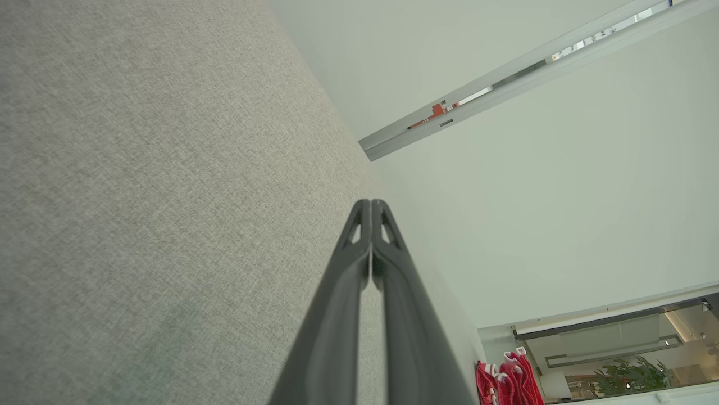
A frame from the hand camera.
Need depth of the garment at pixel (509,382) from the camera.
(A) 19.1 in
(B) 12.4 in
A
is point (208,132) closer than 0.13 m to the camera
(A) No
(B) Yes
A
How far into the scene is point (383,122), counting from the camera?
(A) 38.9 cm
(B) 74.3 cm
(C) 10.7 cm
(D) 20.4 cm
B
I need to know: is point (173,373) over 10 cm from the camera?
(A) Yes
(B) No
A
